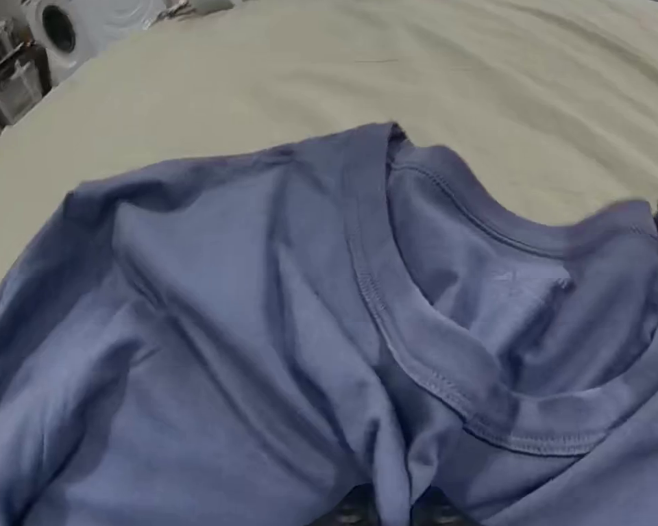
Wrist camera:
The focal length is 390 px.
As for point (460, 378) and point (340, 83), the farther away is point (340, 83).
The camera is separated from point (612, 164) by 0.157 m.
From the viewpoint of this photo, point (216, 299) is 0.134 m away.
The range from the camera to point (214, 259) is 0.146 m.
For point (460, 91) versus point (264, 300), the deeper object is point (460, 91).
